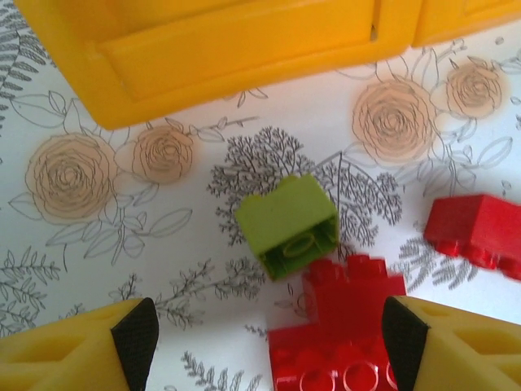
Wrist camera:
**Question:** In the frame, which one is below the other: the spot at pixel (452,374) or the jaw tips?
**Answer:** In the frame, the spot at pixel (452,374) is below the jaw tips.

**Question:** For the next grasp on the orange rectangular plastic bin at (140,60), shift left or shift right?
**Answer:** I'd say left.

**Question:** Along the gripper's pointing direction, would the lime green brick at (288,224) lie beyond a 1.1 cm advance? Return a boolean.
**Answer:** True

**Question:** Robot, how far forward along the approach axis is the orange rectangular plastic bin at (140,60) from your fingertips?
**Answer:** 4.1 cm along the approach axis.

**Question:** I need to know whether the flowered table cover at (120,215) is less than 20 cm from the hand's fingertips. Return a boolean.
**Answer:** True

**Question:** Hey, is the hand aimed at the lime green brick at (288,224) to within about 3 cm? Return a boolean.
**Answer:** True

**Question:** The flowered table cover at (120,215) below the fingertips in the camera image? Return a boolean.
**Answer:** False.

